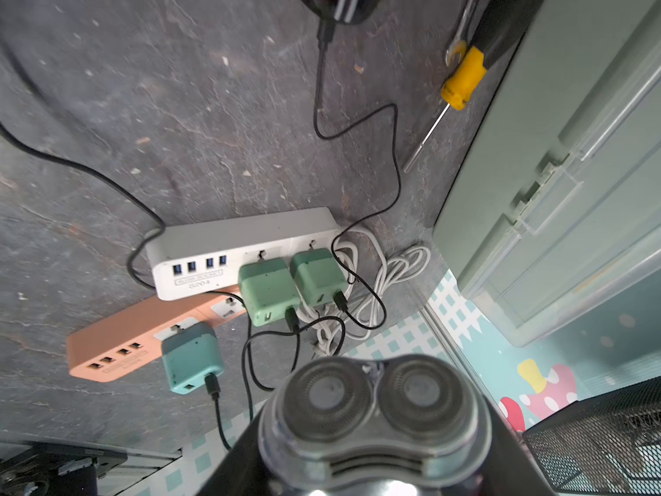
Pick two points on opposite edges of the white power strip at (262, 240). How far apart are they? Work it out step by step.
True size ≈ 15.3 cm
Edges: (151, 268), (336, 222)
Apparent size = √((336 - 151)² + (268 - 222)²) = 191 px
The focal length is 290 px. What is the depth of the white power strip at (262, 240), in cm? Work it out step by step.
Distance from the camera = focal length · true size / apparent size = 290 · 15.3 / 191 = 23.2 cm
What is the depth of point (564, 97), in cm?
24.2
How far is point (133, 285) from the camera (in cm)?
24.3
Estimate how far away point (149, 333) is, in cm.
25.5
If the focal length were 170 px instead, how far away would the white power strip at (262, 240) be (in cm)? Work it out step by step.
Distance from the camera = focal length · true size / apparent size = 170 · 15.3 / 191 = 13.6 cm
